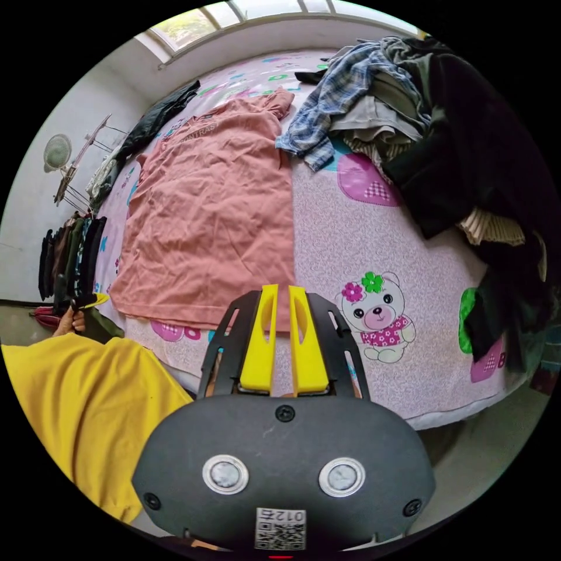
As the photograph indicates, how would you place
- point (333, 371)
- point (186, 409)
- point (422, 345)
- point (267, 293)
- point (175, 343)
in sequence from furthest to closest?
point (175, 343) → point (422, 345) → point (267, 293) → point (333, 371) → point (186, 409)

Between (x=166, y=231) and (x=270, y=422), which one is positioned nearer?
(x=270, y=422)

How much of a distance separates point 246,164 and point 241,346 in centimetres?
32.7

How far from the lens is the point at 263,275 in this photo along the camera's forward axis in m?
0.23

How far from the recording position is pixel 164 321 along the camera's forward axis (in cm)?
26.3

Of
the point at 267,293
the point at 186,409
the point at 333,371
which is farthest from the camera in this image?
the point at 267,293

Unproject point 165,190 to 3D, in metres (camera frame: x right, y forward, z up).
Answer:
(-0.289, 0.305, 0.235)

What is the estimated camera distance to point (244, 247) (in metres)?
0.25

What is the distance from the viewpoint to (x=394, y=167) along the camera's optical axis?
0.17 metres

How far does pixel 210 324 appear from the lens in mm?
239

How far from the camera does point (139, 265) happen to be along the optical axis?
0.976 feet

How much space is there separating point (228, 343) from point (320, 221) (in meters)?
0.21

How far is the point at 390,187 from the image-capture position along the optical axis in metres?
0.21

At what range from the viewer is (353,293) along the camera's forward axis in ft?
0.68

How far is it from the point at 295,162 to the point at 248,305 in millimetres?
277

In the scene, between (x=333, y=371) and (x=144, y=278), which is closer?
(x=333, y=371)

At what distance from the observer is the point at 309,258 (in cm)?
22.4

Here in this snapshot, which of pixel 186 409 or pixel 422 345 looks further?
pixel 422 345

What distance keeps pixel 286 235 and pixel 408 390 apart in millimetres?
294

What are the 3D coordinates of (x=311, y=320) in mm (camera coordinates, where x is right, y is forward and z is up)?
(16, 87, -19)

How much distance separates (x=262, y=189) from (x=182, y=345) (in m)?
0.31

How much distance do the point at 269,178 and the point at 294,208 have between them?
3.11 inches

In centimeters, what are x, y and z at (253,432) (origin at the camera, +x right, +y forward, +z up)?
(-0.9, 3.8, -4.5)
